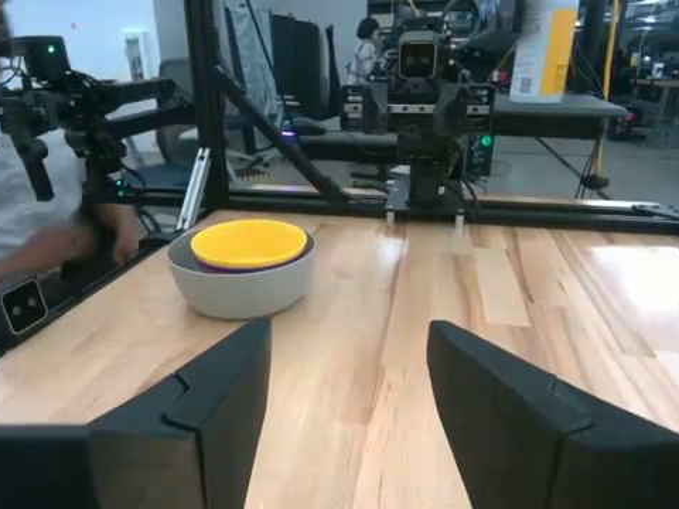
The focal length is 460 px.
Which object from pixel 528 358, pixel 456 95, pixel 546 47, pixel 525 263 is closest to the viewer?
pixel 528 358

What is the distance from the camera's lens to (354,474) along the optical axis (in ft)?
0.946

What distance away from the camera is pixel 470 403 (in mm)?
85

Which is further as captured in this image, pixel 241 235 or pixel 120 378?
pixel 241 235

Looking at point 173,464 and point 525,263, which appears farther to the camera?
point 525,263

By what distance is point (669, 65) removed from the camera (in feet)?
14.826

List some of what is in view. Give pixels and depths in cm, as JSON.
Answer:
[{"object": "grey bowl", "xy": [238, 287], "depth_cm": 43.5}, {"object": "yellow bowl", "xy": [248, 242], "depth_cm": 49.3}]

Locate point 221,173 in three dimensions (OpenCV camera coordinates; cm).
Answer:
(-20.6, -14.1, 78.6)

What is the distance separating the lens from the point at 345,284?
1.756 feet

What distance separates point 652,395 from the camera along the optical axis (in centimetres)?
36.4

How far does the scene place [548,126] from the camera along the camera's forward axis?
107.5 centimetres

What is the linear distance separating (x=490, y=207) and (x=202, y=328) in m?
0.528

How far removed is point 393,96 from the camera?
1.859ft

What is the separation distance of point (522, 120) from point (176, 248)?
88.5cm

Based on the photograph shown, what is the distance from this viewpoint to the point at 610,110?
3.407ft

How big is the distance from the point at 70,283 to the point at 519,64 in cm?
100.0

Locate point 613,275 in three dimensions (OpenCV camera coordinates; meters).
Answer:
(0.329, 0.025, 0.566)

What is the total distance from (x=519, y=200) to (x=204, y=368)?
814 millimetres
